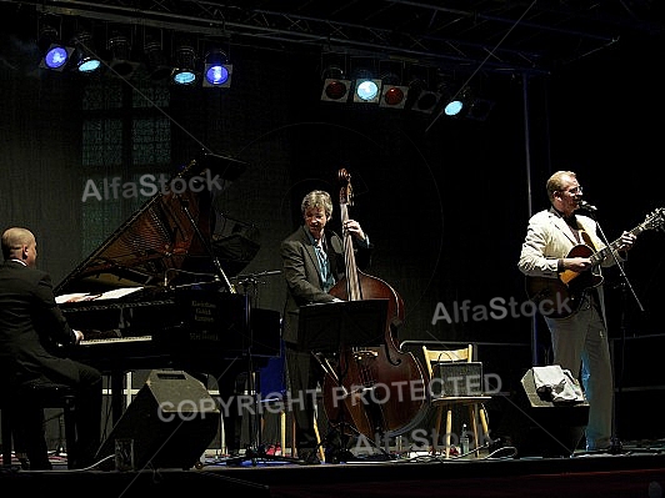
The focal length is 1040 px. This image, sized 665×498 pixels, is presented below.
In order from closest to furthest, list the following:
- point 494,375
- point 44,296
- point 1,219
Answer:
point 44,296
point 1,219
point 494,375

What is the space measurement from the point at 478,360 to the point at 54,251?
4.22m

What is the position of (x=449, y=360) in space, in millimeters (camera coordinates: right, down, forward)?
(969, 923, 8656)

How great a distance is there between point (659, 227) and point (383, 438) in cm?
219

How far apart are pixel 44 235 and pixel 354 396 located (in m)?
4.01

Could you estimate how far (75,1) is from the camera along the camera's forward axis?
27.3ft

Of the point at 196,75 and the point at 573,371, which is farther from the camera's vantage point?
the point at 196,75

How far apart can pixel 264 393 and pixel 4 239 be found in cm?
272

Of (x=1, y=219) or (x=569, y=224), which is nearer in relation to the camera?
(x=569, y=224)

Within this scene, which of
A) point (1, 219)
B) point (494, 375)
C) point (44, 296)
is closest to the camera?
point (44, 296)

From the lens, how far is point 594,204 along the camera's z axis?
1006cm

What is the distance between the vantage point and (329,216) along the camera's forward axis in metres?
6.66

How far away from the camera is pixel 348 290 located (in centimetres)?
624

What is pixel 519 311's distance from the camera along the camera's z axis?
10678mm

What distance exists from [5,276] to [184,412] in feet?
5.58

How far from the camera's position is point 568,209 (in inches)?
264

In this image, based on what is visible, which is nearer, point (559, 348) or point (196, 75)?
point (559, 348)

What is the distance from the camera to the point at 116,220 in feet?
30.0

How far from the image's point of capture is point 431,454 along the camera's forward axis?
7181 mm

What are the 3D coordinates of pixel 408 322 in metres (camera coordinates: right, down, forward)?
(0.74, 0.72, 10.15)

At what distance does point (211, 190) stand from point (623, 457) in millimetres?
2944

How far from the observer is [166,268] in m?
6.78

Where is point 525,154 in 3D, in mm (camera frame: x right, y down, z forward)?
(1939, -954, 10483)
